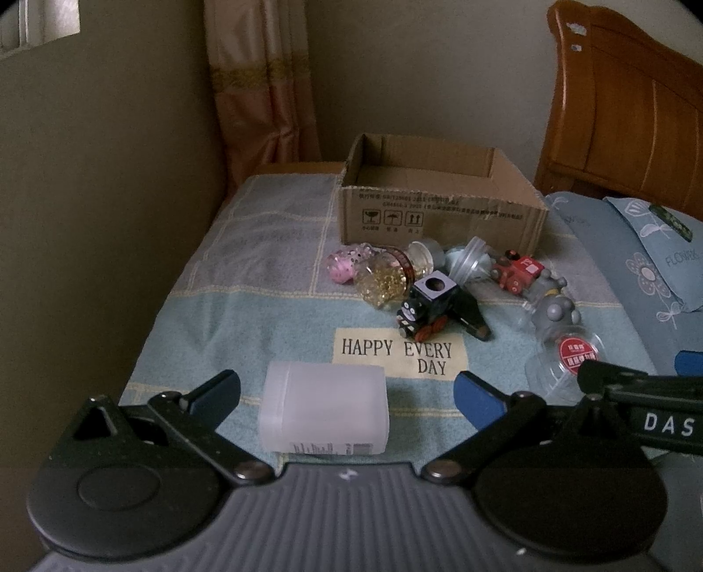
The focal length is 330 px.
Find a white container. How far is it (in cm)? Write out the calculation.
Location: (316, 408)
Opposite edges: (261, 406), (388, 411)
Size in the image = √((388 - 261)² + (411 - 406)²) = 127 px
Actual size ≈ 8.0 cm
Distance from the camera = focal length · actual size / size in the image = 330 · 8.0 / 127 = 20.8 cm
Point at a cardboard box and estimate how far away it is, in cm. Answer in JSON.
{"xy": [396, 191], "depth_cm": 32.9}
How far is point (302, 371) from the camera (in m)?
0.215
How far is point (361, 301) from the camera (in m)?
0.324
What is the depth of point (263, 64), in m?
0.539
